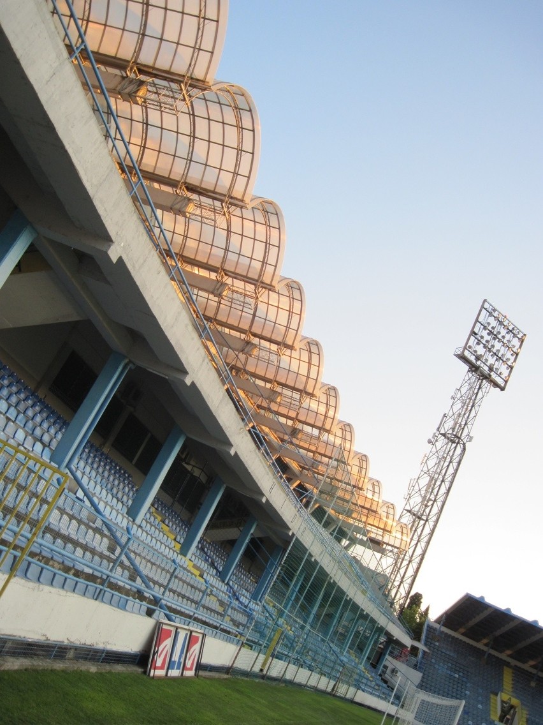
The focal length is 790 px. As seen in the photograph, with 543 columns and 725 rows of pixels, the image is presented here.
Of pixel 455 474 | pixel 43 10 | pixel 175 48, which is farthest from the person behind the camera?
pixel 455 474

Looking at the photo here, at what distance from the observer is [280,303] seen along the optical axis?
3164cm

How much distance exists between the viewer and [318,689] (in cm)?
2945

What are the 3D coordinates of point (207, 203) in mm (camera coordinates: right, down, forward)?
(-1963, -4853, 24156)

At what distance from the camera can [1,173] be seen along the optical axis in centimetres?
1229

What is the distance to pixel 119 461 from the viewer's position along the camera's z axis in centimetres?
2603

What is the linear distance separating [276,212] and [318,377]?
37.2 feet

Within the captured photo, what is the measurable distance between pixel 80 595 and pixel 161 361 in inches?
317

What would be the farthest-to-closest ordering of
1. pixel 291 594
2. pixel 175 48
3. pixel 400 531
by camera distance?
pixel 400 531, pixel 291 594, pixel 175 48

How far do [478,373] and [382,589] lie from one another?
1594 cm

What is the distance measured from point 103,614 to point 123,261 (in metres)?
5.58

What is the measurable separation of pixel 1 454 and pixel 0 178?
607 cm

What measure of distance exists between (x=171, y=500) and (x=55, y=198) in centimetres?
1972

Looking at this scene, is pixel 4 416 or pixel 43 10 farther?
pixel 4 416

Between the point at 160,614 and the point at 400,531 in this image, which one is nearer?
the point at 160,614

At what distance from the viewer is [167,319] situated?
15648 millimetres

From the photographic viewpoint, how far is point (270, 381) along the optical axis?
36188 millimetres

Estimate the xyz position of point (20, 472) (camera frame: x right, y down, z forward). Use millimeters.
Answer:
(-2371, 1039, 7453)

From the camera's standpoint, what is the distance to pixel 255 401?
38.6 m

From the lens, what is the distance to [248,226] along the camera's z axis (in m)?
27.0

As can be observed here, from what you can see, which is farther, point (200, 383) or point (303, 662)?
point (303, 662)

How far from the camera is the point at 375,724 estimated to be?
2789 centimetres

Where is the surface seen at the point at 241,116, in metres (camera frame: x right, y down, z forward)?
(-0.84, -6.81, 21.84)
